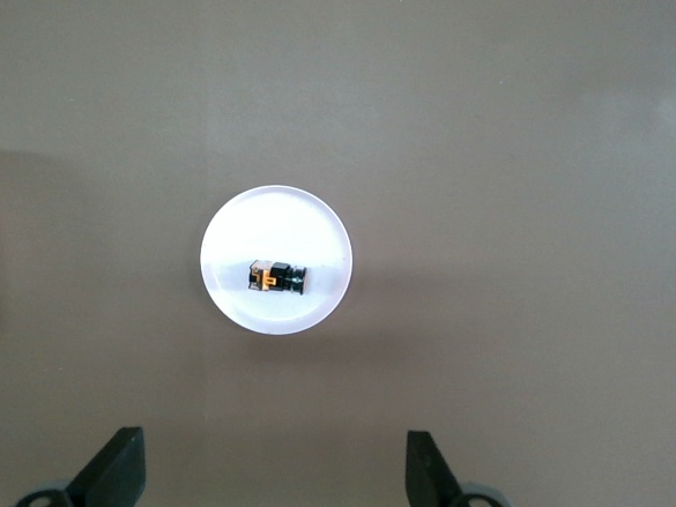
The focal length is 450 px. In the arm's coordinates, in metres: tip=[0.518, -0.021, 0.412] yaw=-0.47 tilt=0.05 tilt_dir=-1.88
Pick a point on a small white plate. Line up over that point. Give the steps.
Small white plate: pixel (283, 225)
Spot straight below the gripper: (294, 277)
Gap right in the image ≈ -0.012 m
Gap up in the image ≈ 0.060 m
Image right, in the arm's axes = (cos(yaw), sin(yaw)) = (cos(-0.47), sin(-0.47)) = (0.892, -0.453)
Image up, in the arm's axes = (-sin(yaw), cos(yaw)) = (0.453, 0.892)
Move = gap right · image right + gap up · image up = -0.012 · (0.892, -0.453) + 0.060 · (0.453, 0.892) = (0.016, 0.059) m
Goal = tip + move = (0.518, -0.021) + (0.016, 0.059) = (0.534, 0.038) m
Length of the move = √(0.016² + 0.059²) = 0.061 m
Lined up already (within 0.02 m)? 0.061 ≥ 0.02, so no
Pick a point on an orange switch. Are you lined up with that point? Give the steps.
Orange switch: pixel (275, 277)
Spot straight below the gripper: (294, 277)
Gap right in the image ≈ -0.021 m
Gap up in the image ≈ 0.000 m
Image right, in the arm's axes = (cos(yaw), sin(yaw)) = (cos(-0.47), sin(-0.47)) = (0.892, -0.453)
Image up, in the arm's axes = (-sin(yaw), cos(yaw)) = (0.453, 0.892)
Move = gap right · image right + gap up · image up = -0.021 · (0.892, -0.453) + 0.000 · (0.453, 0.892) = (-0.019, 0.010) m
Goal = tip + move = (0.518, -0.021) + (-0.019, 0.010) = (0.499, -0.011) m
Length of the move = √((-0.019)² + 0.010²) = 0.021 m
Lined up (within 0.02 m)? 0.021 ≥ 0.02, so no
